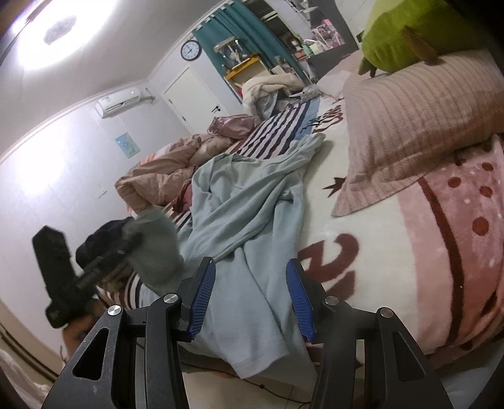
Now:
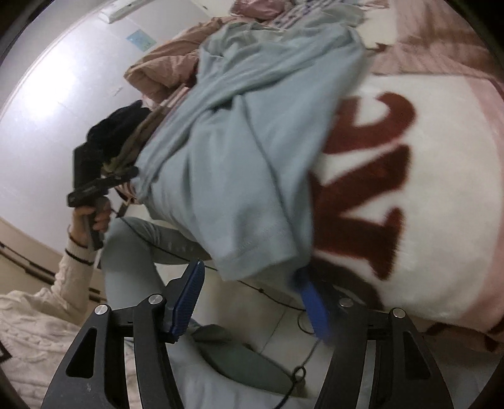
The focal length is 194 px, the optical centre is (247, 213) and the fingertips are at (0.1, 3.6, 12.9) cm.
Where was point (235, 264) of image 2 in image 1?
[249, 366]
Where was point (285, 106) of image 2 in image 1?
[273, 255]
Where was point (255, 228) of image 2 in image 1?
[262, 343]
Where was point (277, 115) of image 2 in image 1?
[268, 263]
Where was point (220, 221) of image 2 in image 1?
[236, 340]
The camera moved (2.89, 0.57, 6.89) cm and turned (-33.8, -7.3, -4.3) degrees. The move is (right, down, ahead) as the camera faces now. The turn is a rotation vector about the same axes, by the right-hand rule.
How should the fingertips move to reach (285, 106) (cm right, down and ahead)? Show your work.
Match in image 1: (273, 255)
Lens distortion: too large to triangulate
Depth by eye ≈ 13.1 cm
Right of the camera ≈ 2.9 cm
Down from the camera ≈ -8.3 cm
Offset = (right, down, depth) − fingertips = (2.9, -8.3, 13.1) − (0.1, 3.6, 12.9) = (2.8, -11.9, 0.2) cm
Would closing now pinch that exact spot? no
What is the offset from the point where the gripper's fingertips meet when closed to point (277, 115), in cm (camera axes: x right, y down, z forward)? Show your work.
Match in image 1: (268, 263)
Lens distortion: too large to triangulate
Depth by eye ≈ 13.3 cm
Right of the camera ≈ 2.3 cm
Down from the camera ≈ -7.4 cm
Offset = (right, down, depth) − fingertips = (2.3, -7.4, 13.3) − (0.1, 3.6, 12.9) = (2.2, -11.0, 0.4) cm
Would closing now pinch that exact spot? no
